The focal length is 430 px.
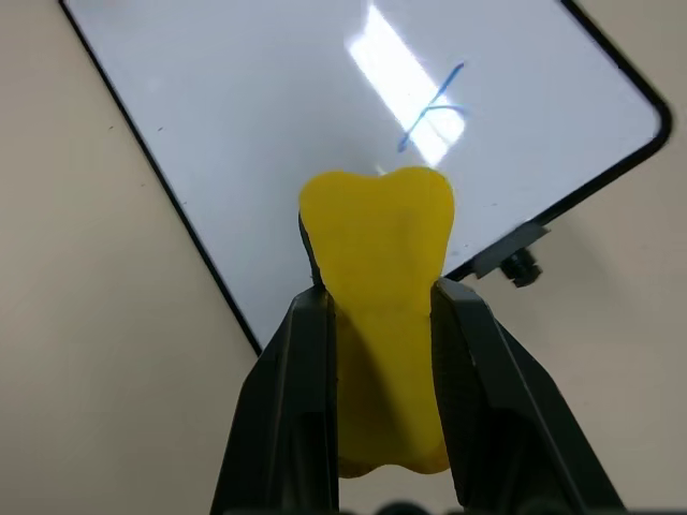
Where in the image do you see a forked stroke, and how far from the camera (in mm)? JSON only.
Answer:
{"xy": [433, 106], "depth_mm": 190}

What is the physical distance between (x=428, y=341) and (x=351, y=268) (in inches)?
0.93

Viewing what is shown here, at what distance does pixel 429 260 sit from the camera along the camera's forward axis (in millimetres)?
96

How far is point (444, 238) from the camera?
0.097 m

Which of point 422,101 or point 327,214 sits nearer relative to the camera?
point 327,214

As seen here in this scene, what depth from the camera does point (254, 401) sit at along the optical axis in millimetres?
65

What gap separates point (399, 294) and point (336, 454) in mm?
38

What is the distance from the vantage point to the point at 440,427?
9.2 cm

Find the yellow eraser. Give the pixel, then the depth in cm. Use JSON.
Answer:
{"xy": [378, 310], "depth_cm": 9.5}

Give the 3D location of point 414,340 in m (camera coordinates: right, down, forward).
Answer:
(0.017, 0.019, 0.094)

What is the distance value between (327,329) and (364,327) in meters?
0.017

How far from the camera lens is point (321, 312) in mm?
82

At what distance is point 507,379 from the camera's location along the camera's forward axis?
65 millimetres

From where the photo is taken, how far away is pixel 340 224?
3.80 inches

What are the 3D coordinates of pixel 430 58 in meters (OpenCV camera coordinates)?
(0.042, -0.090, 0.191)

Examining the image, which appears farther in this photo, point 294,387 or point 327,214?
point 327,214

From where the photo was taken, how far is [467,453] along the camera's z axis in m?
0.070

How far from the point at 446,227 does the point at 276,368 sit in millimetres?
51

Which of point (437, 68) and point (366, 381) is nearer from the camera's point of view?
point (366, 381)
